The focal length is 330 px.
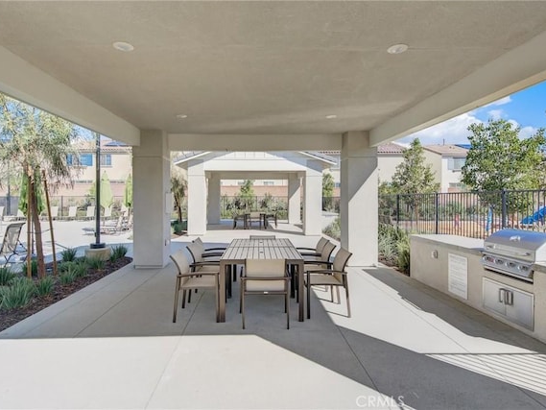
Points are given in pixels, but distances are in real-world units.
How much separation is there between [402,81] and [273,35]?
7.27 feet

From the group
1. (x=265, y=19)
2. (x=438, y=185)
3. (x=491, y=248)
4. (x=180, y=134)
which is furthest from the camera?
(x=438, y=185)

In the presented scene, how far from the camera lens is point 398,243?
866cm

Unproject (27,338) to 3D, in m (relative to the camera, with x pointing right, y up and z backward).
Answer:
(-2.82, -1.53, -3.75)

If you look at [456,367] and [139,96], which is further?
[139,96]

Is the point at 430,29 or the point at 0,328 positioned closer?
the point at 430,29

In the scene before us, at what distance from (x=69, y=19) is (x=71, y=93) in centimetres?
229

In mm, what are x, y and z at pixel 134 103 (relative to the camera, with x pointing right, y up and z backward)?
(-2310, 1698, -5512)

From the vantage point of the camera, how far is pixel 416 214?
29.0 ft

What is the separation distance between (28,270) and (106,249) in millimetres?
2320

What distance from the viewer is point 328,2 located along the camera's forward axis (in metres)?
2.63

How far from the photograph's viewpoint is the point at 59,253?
9.19 m

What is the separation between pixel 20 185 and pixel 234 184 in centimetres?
2631

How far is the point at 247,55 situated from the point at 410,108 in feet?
11.8

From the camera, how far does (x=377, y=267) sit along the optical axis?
7.91 metres

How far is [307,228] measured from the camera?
1412cm

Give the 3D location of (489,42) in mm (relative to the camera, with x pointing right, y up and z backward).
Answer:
(2165, 1621, -3398)

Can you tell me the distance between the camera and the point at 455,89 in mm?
4717

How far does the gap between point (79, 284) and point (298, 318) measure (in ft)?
14.5

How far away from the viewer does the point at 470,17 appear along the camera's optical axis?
2.89 metres

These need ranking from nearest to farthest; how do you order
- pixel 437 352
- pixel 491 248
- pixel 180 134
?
1. pixel 437 352
2. pixel 491 248
3. pixel 180 134

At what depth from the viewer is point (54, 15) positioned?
9.07 ft

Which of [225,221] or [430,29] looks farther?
[225,221]
